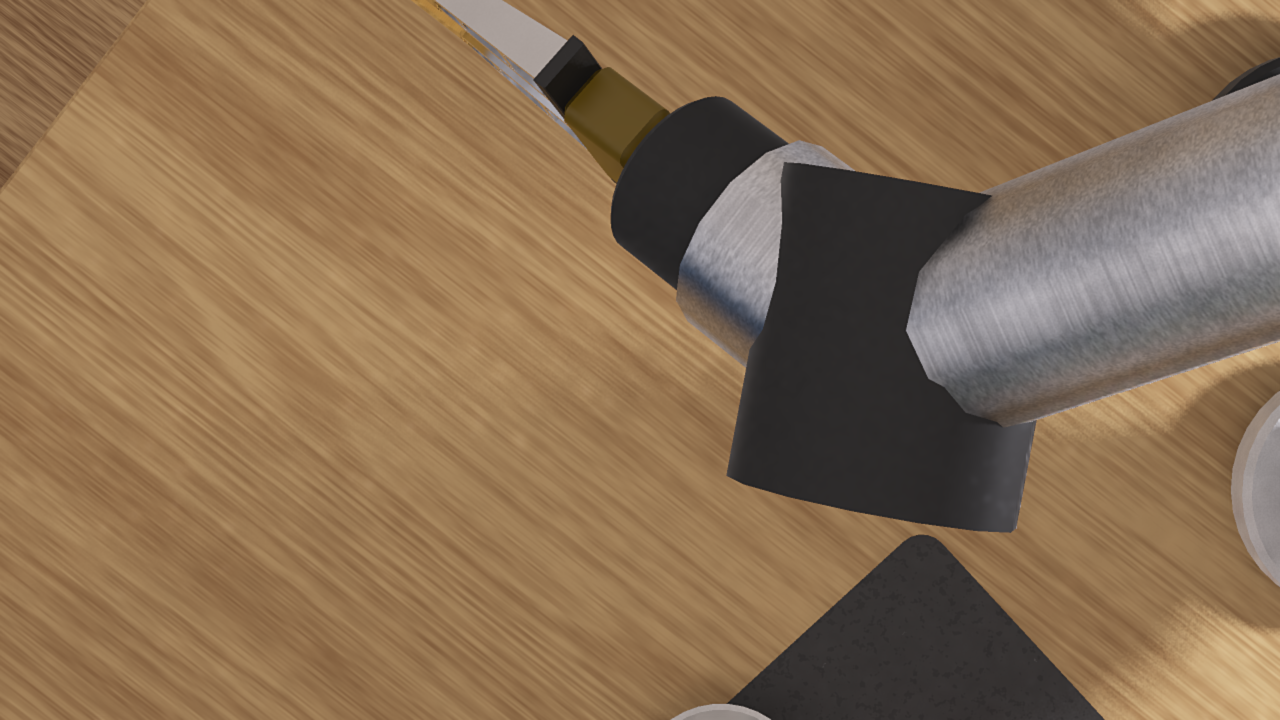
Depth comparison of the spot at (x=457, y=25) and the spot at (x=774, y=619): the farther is the spot at (x=774, y=619).
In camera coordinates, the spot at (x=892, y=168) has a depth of 1.42 metres.
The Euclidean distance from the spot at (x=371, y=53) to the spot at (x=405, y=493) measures 0.22 metres.
